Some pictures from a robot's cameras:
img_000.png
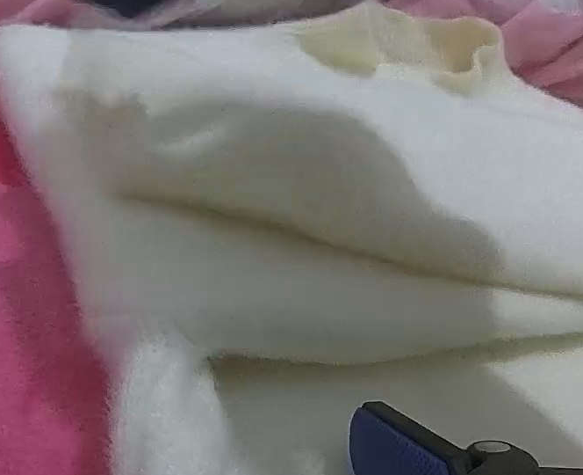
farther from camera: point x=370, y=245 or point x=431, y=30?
point x=431, y=30
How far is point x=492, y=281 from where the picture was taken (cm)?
21 cm
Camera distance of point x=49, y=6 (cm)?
29 cm
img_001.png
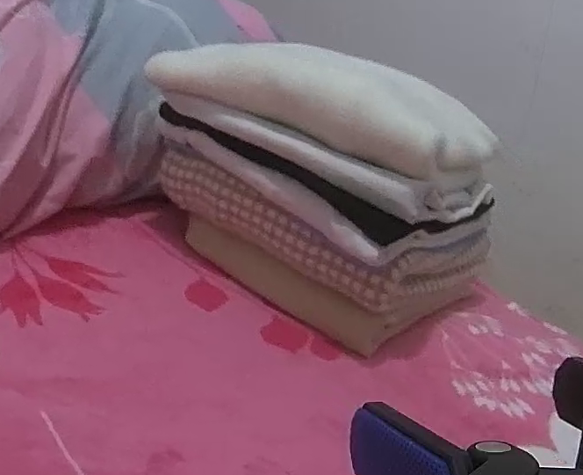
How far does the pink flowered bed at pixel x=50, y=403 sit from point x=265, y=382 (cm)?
17 cm
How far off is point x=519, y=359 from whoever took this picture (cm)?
63 cm
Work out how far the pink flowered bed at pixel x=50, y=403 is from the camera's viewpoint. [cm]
43 cm
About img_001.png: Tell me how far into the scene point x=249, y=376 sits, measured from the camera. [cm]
52 cm
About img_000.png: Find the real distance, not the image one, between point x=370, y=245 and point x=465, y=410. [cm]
6 cm
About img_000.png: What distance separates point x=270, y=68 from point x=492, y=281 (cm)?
16 cm
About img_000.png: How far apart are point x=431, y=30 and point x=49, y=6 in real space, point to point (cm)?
24 cm
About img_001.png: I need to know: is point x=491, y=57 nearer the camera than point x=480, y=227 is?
no
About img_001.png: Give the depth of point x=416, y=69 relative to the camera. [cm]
155 cm
